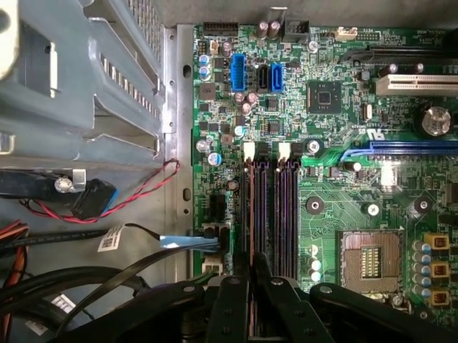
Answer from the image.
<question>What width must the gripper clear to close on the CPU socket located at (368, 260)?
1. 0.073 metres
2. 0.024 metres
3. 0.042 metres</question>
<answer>3</answer>
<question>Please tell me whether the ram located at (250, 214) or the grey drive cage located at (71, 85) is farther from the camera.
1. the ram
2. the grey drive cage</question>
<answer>1</answer>
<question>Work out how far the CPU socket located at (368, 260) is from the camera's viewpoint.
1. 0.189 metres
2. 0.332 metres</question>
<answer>1</answer>
